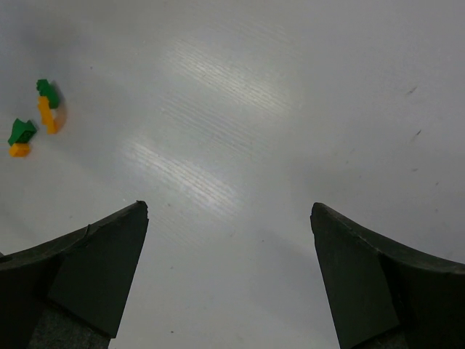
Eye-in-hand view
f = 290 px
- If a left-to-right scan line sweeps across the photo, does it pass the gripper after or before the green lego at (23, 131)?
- after
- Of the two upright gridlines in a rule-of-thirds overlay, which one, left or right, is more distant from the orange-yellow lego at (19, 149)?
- right
